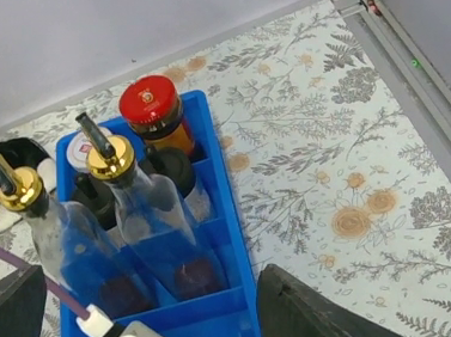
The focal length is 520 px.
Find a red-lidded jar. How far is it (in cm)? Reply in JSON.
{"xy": [151, 108], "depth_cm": 54.2}
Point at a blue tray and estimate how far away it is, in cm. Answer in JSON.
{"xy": [207, 325], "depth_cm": 51.5}
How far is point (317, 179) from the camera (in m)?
0.60
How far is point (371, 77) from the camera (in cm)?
65.2
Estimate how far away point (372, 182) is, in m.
0.58
